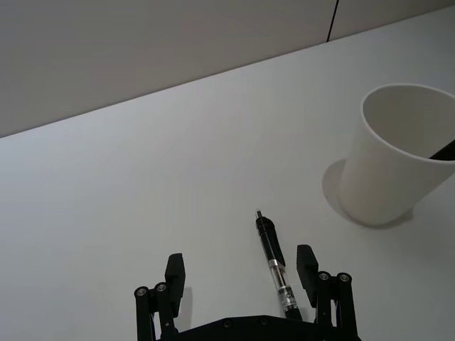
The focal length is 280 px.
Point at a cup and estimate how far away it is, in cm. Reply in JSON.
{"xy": [394, 168], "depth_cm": 20.3}
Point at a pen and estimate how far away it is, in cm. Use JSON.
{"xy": [266, 227], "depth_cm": 25.9}
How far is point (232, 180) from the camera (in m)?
0.31
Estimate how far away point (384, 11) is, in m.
0.52
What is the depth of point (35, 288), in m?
0.24
